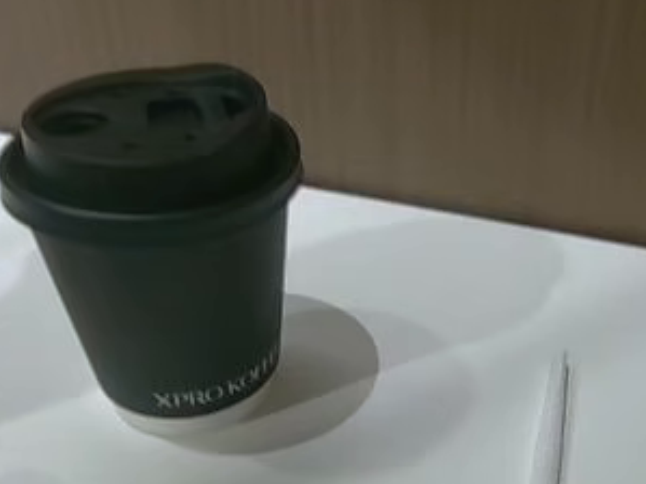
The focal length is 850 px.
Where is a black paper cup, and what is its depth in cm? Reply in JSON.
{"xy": [150, 180], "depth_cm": 22.8}
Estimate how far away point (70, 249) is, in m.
0.235
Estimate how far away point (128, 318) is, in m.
0.256
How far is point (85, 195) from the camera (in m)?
0.228
